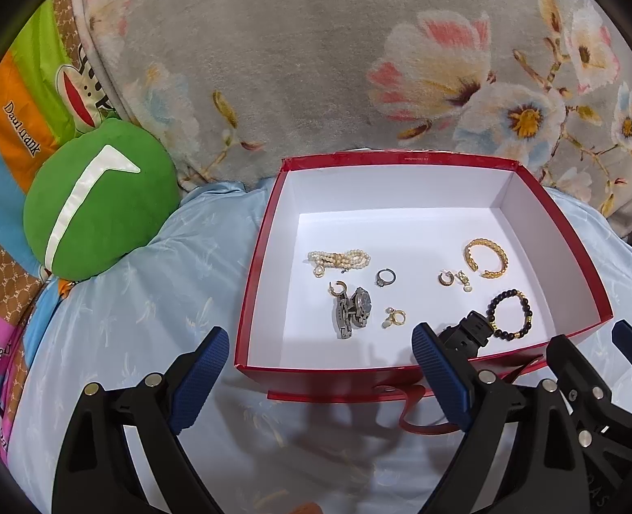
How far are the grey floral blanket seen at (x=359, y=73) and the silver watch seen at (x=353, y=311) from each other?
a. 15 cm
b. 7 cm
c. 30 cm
c.
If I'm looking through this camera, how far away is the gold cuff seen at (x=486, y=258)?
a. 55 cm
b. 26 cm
b.
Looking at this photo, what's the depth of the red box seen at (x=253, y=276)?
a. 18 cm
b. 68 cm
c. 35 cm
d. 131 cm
a.
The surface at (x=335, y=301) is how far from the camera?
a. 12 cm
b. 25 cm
b.
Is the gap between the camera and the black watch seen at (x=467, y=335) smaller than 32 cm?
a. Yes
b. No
a.
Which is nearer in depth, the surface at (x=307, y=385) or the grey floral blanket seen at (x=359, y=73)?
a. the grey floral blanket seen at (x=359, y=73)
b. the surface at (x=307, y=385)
b.
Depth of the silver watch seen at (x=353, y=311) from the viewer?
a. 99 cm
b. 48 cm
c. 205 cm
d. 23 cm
d.
